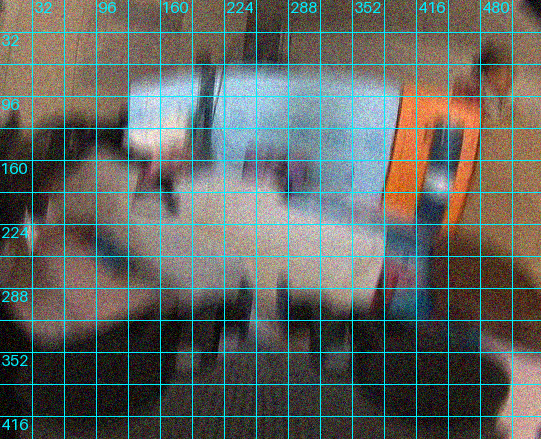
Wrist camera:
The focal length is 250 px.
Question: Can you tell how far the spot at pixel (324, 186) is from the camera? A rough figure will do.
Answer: About 595 mm from the camera.

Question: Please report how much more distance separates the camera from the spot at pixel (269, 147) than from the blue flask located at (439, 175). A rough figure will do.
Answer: Just about 223 mm.

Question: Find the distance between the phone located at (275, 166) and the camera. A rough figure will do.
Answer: About 608 mm.

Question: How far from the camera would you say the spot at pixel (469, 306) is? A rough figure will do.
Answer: About 182 mm from the camera.

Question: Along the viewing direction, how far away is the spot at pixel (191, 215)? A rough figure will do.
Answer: Maybe 367 mm.

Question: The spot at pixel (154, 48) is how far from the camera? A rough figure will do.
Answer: Close to 2003 mm.

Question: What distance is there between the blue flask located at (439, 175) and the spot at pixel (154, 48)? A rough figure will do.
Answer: About 2817 mm.

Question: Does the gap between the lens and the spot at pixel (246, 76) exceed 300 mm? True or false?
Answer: True.

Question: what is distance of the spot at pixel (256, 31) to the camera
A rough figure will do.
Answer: Its depth is about 3073 mm.

